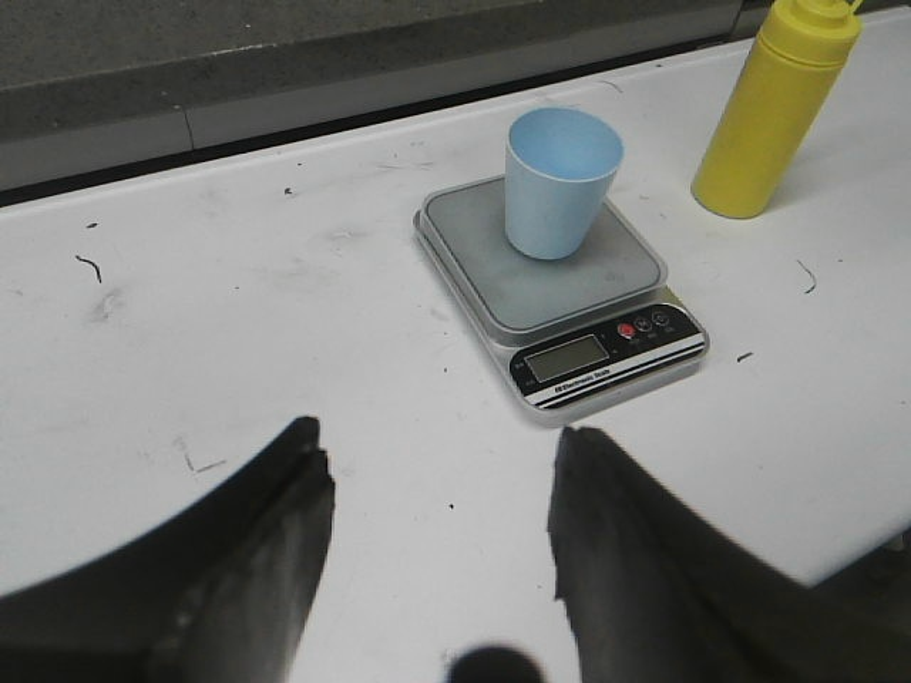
<question>If someone behind the camera can't find the bottle seen at (804, 41), should I say check to the left or right of the cup seen at (564, 155)? Answer in JSON.</question>
<answer>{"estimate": "right"}</answer>
<question>If I exchange the positions of the bottle seen at (804, 41) and the cup seen at (564, 155), which way does the bottle seen at (804, 41) travel in this photo, right or left? Answer in JSON.</question>
<answer>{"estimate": "left"}</answer>
<question>If rows were numbered upward starting from the bottom edge, which of the cup seen at (564, 155) or the bottle seen at (804, 41) would be in a lower-numbered row? Answer in JSON.</question>
<answer>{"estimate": "the cup"}</answer>
